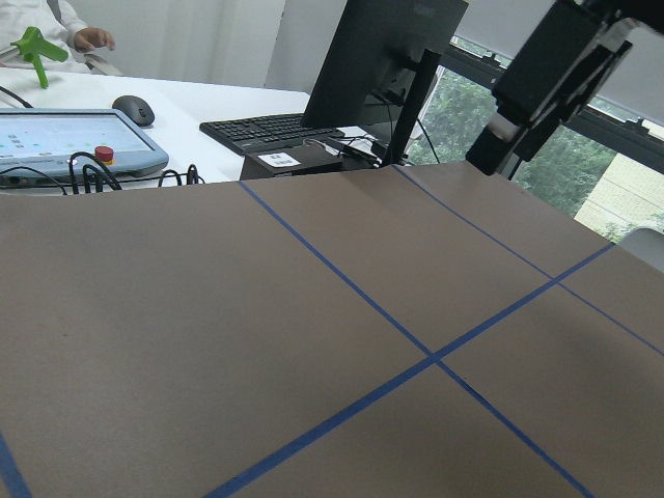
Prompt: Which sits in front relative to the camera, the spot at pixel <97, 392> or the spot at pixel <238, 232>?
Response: the spot at pixel <97, 392>

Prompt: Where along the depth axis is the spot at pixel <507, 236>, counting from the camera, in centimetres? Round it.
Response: 93 cm

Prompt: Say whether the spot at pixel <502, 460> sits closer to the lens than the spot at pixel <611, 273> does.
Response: yes

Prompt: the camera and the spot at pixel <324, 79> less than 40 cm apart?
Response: no

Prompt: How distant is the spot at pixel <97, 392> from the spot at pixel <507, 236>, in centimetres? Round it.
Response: 77 cm

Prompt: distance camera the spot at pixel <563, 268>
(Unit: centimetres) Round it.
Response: 89 cm

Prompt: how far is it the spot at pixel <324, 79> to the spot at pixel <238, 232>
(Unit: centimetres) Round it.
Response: 41 cm

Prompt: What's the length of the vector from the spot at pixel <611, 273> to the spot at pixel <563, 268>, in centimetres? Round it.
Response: 14 cm

